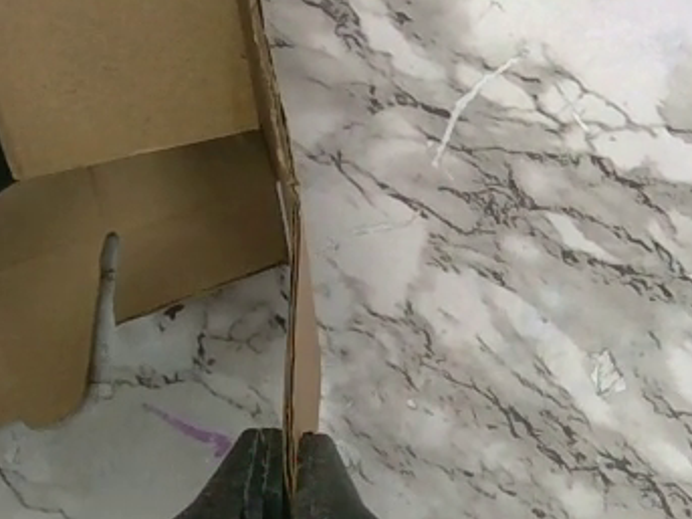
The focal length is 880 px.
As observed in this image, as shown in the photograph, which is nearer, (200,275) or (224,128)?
(224,128)

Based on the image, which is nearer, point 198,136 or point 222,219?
point 198,136

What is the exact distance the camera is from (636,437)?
0.703 ft

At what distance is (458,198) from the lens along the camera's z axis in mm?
240

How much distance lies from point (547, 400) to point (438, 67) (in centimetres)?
9.9

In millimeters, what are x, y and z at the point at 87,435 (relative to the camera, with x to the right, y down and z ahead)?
(-69, 47, 227)

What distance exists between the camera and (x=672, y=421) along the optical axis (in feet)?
0.705

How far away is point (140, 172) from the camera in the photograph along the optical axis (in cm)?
24.8

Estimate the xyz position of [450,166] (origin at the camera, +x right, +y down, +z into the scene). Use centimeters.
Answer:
(2.8, -2.5, 24.4)

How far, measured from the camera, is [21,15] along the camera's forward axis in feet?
0.488

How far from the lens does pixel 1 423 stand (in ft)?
0.752

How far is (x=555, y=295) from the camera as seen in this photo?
0.749 feet

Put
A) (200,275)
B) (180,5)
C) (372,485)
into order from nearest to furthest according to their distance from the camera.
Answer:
(180,5) → (372,485) → (200,275)

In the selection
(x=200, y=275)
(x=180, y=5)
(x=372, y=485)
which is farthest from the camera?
(x=200, y=275)

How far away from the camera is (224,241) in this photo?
23.9 centimetres

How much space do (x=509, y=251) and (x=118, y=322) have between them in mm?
107

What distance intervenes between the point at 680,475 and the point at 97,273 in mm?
161

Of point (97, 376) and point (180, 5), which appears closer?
point (180, 5)

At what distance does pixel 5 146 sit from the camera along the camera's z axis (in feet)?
0.513

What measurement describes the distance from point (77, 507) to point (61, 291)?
0.059 m

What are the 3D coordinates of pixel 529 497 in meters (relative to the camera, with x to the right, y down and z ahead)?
(0.045, 0.058, 0.212)

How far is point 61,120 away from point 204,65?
0.027 meters
